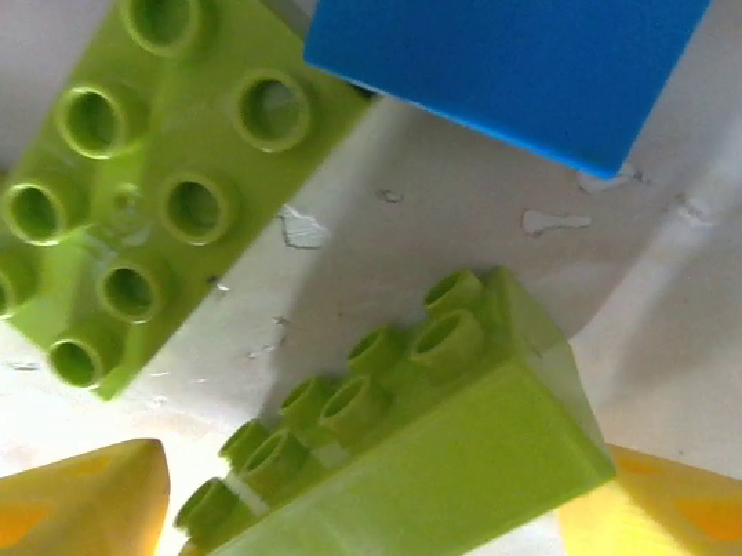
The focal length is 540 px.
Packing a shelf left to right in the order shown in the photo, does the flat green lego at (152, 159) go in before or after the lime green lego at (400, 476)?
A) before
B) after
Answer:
A)
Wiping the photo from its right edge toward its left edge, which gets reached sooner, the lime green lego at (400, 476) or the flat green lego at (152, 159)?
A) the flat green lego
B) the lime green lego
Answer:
B)
